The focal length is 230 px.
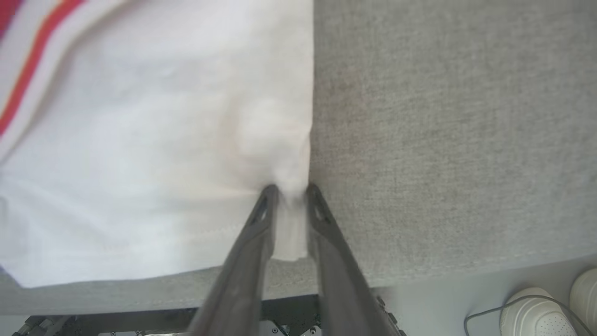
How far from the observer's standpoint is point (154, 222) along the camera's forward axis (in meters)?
0.098

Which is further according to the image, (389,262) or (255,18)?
(389,262)

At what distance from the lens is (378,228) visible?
0.095m

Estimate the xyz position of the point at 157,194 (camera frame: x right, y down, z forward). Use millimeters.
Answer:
(-56, 3, 91)

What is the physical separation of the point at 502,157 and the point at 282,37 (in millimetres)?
89

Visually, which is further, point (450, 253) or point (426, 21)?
point (450, 253)

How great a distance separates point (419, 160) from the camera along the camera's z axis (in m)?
0.084

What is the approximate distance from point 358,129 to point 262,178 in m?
0.040

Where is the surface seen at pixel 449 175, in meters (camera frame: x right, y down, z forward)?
(0.057, -0.004, 0.085)

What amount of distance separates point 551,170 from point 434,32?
69 millimetres

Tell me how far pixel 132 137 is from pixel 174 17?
45 mm

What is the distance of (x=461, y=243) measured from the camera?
0.315ft

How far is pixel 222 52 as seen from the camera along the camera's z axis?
2.91 inches

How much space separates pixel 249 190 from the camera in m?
0.093

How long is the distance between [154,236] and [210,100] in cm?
6.5

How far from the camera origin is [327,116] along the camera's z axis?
8.0 cm

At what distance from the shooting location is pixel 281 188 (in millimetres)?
91

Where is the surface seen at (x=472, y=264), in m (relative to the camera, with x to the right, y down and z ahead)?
(0.078, 0.035, 0.101)

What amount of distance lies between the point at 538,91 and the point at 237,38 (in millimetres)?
104

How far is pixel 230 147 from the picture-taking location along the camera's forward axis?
0.086 metres
